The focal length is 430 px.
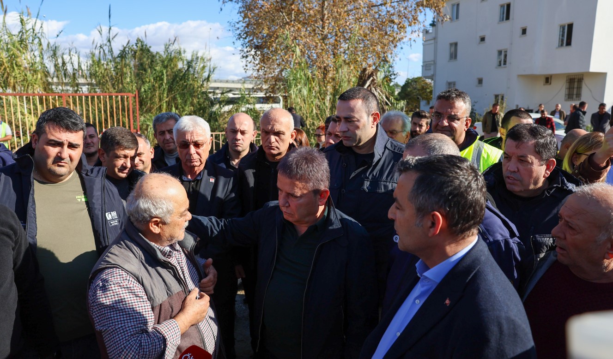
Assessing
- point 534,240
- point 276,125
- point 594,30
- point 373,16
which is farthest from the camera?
point 594,30

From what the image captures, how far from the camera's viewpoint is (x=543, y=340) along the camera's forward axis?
2062 millimetres

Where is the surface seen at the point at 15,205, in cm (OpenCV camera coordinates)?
(-178, 16, 260)

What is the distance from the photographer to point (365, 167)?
3.16m

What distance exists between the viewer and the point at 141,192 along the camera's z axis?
2.22m

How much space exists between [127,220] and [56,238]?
75 cm

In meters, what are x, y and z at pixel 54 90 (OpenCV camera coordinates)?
(-6.56, -2.33, 11.08)

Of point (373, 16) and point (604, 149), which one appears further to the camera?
point (373, 16)

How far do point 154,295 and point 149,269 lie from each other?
0.13 m

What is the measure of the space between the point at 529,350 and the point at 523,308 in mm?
141

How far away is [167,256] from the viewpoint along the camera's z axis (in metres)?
2.28

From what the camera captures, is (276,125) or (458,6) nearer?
(276,125)

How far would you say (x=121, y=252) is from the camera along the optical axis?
83.5 inches

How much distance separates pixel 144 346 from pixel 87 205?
1332 mm

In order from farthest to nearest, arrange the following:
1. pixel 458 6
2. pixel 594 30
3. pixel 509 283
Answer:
pixel 458 6 → pixel 594 30 → pixel 509 283

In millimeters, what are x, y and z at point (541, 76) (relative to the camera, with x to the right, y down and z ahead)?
(15483, -6799, 28000)

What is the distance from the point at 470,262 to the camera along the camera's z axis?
159cm

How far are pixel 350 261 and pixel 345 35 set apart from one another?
15.0 metres

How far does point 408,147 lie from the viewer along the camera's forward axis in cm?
262

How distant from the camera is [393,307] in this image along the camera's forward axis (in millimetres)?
1876

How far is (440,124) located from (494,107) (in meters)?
6.88

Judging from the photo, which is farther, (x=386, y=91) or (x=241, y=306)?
(x=386, y=91)

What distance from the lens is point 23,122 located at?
912 cm
